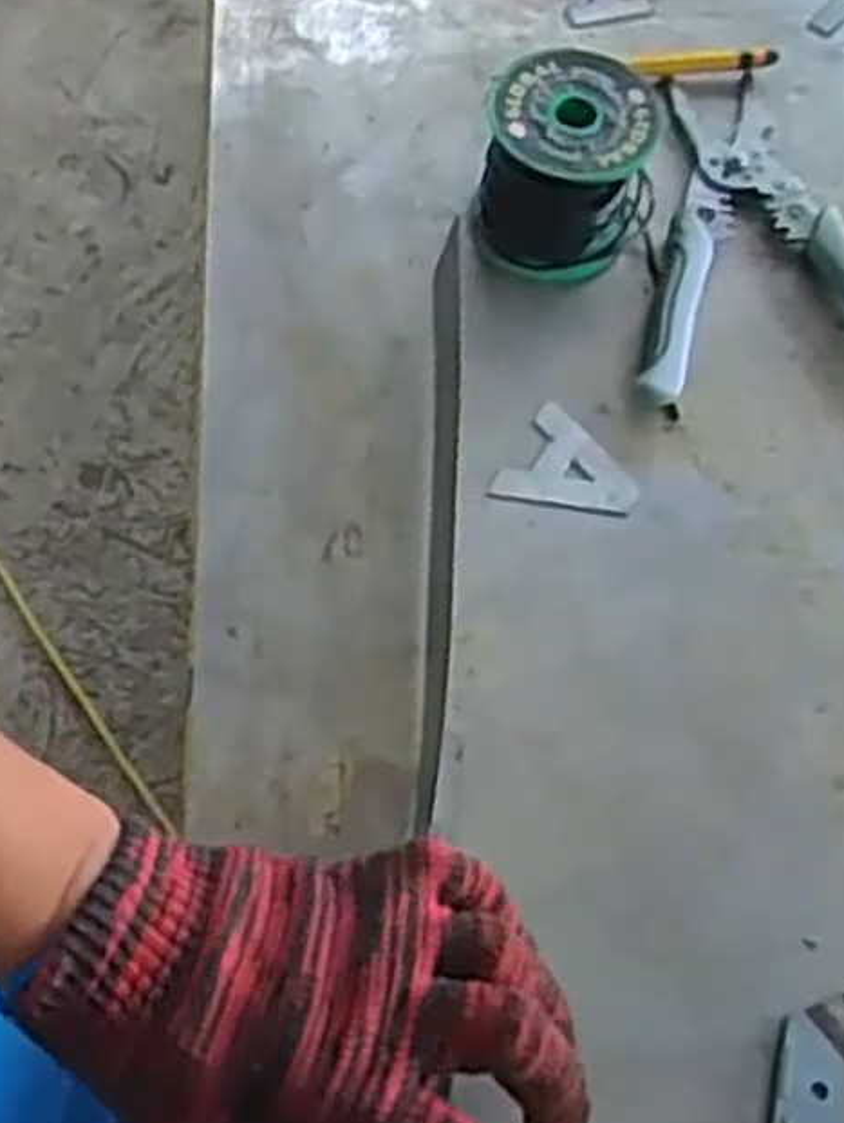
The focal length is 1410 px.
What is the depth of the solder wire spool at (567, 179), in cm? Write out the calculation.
Endpoints: (567, 47), (567, 283)
Real size ≈ 10.1 cm
Size in pixels = 283 - 47 = 236 px
Depth = focal length * real size / size in pixels = 1410 * 10.1 / 236 = 60.3 cm
